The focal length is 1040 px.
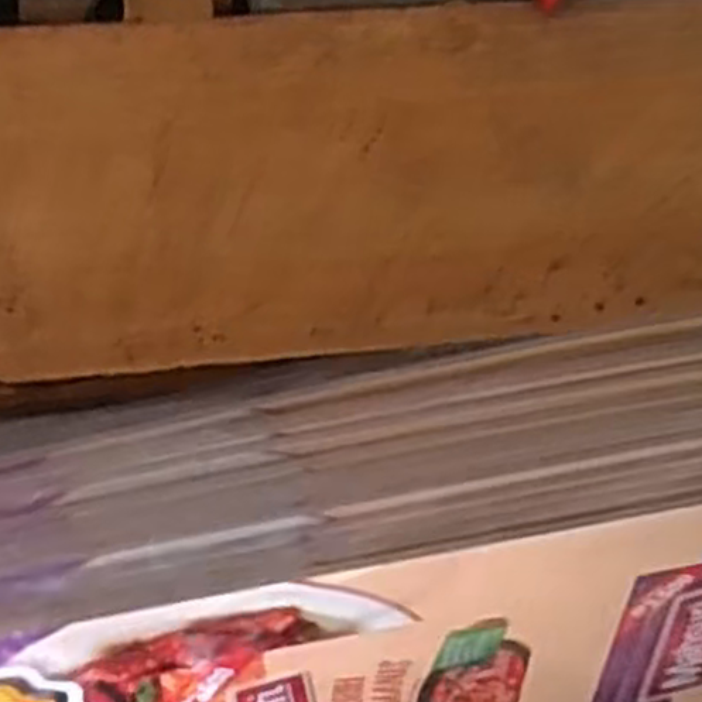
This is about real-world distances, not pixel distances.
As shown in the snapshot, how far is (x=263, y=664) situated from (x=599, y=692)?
0.101m

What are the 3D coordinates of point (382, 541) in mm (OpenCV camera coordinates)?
(6, 40, 220)

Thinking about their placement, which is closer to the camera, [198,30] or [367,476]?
[367,476]

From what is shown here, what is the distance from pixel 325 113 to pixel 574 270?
134 millimetres

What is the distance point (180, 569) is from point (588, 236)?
281 millimetres

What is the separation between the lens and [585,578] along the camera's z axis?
23.8cm

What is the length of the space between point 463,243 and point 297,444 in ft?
0.715

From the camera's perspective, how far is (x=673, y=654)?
0.901 ft

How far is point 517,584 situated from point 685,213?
0.265 meters

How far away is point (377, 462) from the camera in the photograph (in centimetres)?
23.0

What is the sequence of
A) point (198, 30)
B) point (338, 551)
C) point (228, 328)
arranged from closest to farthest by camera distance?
point (338, 551), point (228, 328), point (198, 30)

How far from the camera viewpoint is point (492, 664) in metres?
0.256

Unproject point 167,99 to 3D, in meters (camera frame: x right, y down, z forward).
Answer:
(-0.084, -0.115, 0.474)

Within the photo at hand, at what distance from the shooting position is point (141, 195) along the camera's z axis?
1.433ft

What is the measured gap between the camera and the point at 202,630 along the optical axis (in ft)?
0.705

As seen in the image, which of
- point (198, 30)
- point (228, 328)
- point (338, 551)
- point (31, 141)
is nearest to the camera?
point (338, 551)

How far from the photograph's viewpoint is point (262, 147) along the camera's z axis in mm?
457

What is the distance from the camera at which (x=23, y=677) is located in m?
0.209

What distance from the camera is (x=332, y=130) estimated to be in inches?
18.35

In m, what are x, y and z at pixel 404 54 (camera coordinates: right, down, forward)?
(0.026, -0.145, 0.508)

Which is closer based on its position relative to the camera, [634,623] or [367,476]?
[367,476]

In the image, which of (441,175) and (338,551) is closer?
(338,551)
